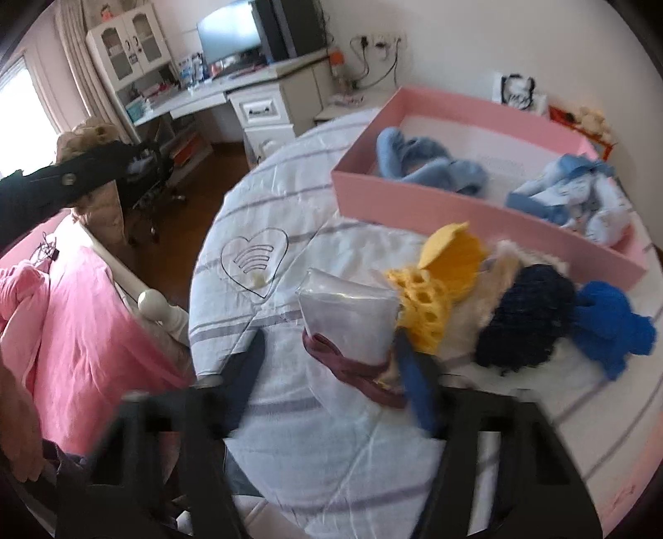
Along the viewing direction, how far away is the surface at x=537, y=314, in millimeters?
92

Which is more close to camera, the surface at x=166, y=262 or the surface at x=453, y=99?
surface at x=453, y=99

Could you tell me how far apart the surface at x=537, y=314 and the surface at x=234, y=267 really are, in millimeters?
207

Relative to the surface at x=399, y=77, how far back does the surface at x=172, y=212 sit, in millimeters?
667

